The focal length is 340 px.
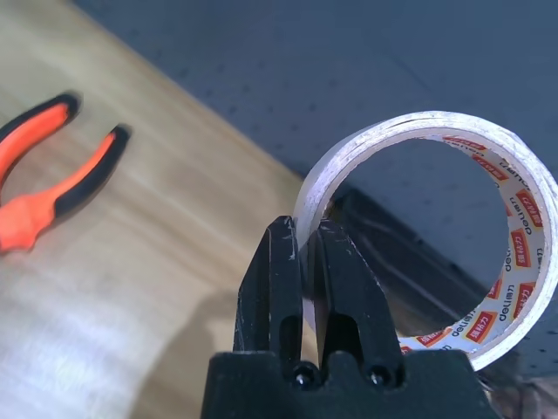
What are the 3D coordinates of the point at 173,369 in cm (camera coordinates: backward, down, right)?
(-17.2, 8.2, -5.2)

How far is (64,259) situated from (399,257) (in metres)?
0.220

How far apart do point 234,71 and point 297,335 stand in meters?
0.223

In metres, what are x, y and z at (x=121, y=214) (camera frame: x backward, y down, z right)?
(-0.201, 0.004, -0.090)

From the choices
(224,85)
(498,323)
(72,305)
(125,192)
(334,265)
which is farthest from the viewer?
(224,85)

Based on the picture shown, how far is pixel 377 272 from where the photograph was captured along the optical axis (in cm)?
24.2

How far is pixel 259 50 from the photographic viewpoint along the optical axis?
23.9 cm

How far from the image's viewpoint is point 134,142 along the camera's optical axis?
232 millimetres

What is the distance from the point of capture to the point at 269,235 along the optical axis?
10.8 cm

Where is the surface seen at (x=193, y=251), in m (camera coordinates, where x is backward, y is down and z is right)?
(-0.211, 0.027, -0.051)

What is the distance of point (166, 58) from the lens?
10.51 inches

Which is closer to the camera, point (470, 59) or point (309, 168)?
point (470, 59)

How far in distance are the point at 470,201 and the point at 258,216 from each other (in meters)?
0.162

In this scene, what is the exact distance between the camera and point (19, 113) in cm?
20.2

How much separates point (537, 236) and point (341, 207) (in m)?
0.145

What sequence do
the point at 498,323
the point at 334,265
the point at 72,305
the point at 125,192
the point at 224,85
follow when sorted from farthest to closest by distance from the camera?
1. the point at 224,85
2. the point at 125,192
3. the point at 72,305
4. the point at 498,323
5. the point at 334,265

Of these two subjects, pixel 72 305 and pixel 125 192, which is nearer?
pixel 72 305

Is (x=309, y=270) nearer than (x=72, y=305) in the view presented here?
Yes

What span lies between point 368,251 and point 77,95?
0.228m

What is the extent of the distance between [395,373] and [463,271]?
272 millimetres

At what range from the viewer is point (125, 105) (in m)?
0.245

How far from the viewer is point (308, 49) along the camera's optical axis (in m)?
0.228

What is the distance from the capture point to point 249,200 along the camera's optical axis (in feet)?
0.844
